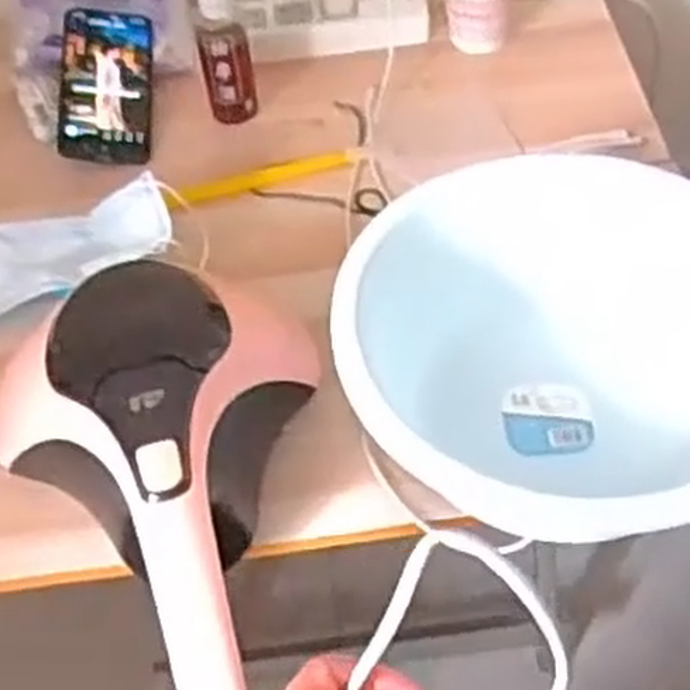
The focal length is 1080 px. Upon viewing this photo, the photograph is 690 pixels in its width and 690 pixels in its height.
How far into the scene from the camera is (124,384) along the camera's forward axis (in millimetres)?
629

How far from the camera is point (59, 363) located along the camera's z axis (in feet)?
2.196

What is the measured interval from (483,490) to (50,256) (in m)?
0.412

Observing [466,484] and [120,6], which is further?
[120,6]

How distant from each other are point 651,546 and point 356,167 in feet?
2.075

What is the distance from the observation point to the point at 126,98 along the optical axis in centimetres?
96.8

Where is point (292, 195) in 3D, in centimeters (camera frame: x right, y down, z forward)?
(-4.3, -12.4, 90.7)

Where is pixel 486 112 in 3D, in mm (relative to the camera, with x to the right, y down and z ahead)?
(126, -208, 969)

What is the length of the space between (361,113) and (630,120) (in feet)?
0.773

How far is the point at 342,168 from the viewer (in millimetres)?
921

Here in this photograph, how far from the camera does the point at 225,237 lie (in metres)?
0.869

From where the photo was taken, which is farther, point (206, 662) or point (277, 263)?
point (277, 263)

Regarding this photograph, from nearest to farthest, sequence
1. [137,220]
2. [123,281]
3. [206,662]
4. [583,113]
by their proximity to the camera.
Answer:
1. [206,662]
2. [123,281]
3. [137,220]
4. [583,113]

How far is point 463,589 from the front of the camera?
47.73 inches

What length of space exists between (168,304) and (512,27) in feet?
1.726

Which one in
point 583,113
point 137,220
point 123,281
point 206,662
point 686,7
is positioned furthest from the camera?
point 686,7

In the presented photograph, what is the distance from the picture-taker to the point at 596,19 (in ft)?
3.376

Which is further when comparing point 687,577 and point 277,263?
point 687,577

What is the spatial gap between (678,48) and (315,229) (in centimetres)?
54.8

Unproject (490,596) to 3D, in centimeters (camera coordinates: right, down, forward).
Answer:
(16.4, 28.4, 121.0)

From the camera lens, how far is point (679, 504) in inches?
23.65

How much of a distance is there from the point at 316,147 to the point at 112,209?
198 mm

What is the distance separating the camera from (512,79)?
0.996 meters
